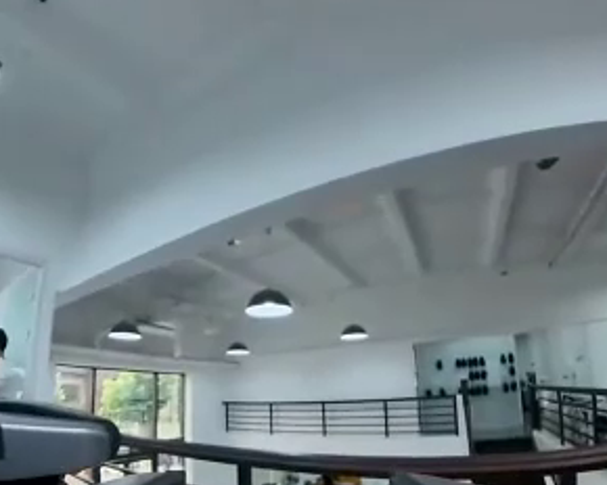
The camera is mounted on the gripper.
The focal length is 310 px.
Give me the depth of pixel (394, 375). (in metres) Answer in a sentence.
As far as I can tell, pixel (394, 375) is 6.43 m from the camera.
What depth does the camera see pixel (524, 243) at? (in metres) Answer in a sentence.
The camera is separated from pixel (524, 243) by 5.08 m.
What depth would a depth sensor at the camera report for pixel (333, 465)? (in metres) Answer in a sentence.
The camera sees pixel (333, 465) at a depth of 1.00 m.
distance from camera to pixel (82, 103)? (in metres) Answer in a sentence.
The distance between the camera and pixel (82, 103) comes out to 2.51 m.
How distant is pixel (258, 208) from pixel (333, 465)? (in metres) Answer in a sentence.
The Euclidean distance from pixel (333, 465) to pixel (258, 208) measures 1.25 m.
